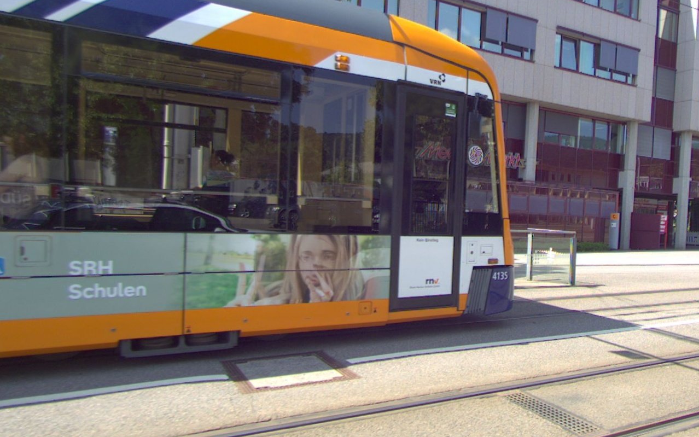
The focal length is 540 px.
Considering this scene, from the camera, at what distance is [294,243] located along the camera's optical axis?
4.95 m

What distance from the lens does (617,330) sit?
5936 mm

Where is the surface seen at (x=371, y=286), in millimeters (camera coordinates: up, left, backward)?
(-643, -226, -5290)

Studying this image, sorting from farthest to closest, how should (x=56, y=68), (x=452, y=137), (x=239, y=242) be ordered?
1. (x=452, y=137)
2. (x=56, y=68)
3. (x=239, y=242)

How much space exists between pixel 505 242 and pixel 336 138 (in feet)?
8.79

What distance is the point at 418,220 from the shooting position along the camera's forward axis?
5424 mm

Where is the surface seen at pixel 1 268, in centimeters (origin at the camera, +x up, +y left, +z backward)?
(-34, 242, -411)

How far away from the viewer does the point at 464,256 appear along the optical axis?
5.77 m

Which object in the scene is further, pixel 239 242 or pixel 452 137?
pixel 452 137

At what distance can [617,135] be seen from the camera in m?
30.3

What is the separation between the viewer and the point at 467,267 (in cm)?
581

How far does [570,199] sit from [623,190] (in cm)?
561

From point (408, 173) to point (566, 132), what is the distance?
26.6 metres

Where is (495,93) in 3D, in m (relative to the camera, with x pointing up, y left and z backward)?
(1.35, -1.64, -5.91)

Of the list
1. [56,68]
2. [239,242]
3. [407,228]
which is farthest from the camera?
[56,68]

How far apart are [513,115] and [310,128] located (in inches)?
97.9

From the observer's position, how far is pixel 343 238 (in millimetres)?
5131

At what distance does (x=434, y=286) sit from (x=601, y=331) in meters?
2.08

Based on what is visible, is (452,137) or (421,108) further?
(452,137)

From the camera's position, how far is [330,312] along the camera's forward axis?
16.7 ft

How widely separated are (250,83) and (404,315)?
3.27m

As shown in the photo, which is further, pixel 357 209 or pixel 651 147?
pixel 651 147

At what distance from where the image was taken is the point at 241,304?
4770 millimetres
